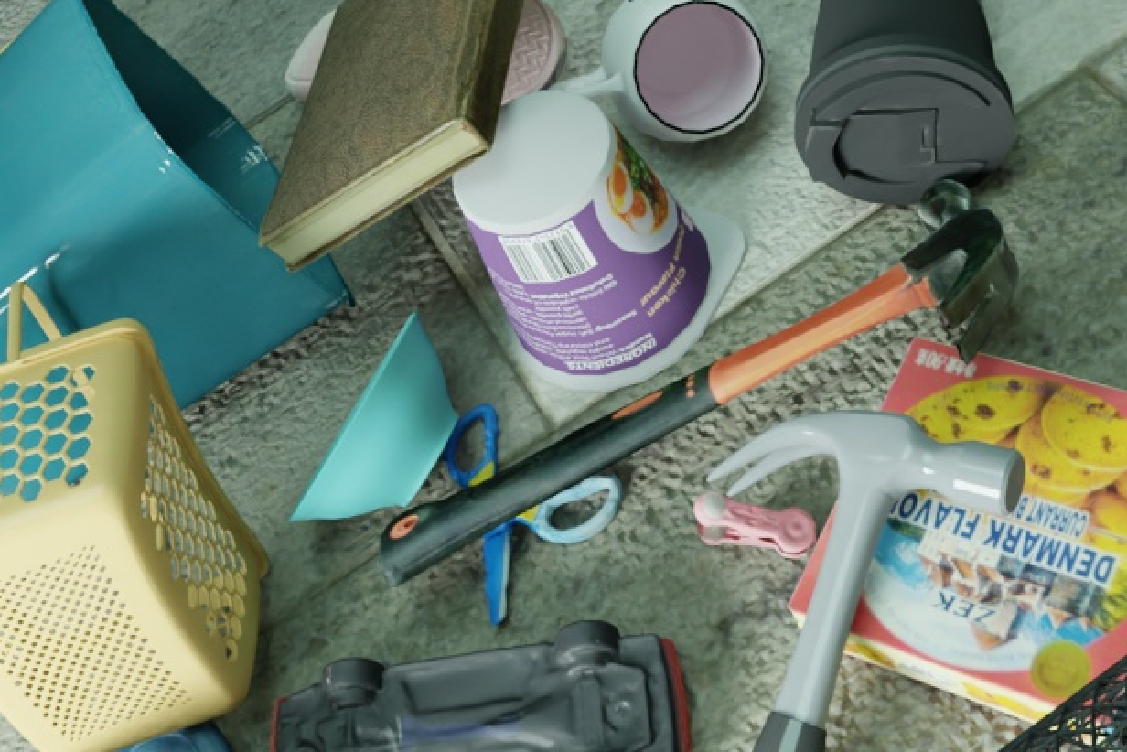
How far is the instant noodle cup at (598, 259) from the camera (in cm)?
84.6
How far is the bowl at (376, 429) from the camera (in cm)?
84.2
